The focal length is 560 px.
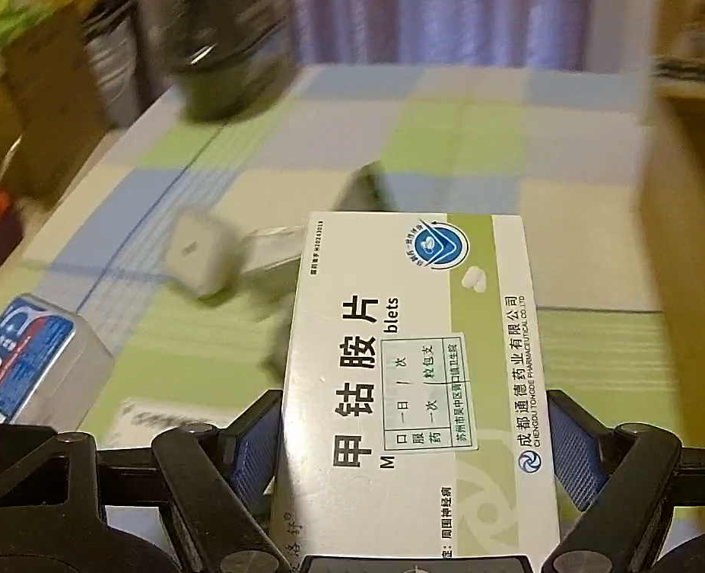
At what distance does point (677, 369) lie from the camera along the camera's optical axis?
0.337m

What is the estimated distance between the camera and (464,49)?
5.088 ft

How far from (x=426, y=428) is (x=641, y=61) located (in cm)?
62.0

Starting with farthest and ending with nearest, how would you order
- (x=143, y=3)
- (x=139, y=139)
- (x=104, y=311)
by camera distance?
(x=143, y=3)
(x=139, y=139)
(x=104, y=311)

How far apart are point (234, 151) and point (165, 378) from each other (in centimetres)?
32.0

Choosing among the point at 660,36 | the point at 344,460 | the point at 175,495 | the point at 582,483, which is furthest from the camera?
the point at 660,36

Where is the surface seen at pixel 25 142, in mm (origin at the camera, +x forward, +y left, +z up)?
(1106, 746, 311)

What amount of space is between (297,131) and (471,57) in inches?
43.85

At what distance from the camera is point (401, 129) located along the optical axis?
630 mm

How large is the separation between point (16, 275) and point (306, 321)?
0.499 metres

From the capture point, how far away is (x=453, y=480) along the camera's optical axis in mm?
121

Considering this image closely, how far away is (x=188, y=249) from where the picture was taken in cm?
45.3

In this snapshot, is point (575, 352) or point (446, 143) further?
point (446, 143)

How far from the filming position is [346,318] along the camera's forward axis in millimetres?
147

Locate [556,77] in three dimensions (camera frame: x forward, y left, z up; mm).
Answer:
(704, -273, 284)

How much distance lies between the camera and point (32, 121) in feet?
3.706

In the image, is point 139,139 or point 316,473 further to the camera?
point 139,139

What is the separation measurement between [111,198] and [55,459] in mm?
574

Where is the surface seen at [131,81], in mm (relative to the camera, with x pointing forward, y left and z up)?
(1601, 699, 625)

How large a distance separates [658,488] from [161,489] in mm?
78

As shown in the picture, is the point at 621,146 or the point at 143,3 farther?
the point at 143,3

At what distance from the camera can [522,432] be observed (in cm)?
12.6

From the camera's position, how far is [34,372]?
0.616 feet
